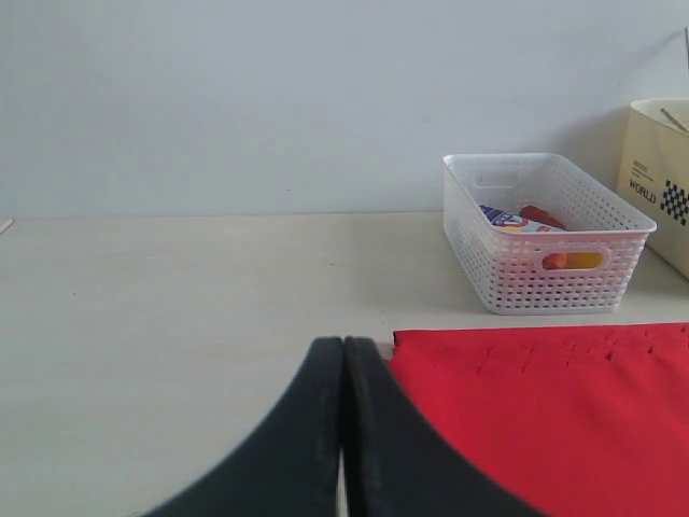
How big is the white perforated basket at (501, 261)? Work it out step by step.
Physical size ≈ 20.4 cm
Edge pixels: (446, 234), (648, 234)
Apparent size = 648 - 446 = 202 px
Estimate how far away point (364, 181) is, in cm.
66.3
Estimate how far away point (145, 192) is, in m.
0.654
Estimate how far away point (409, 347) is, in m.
0.430
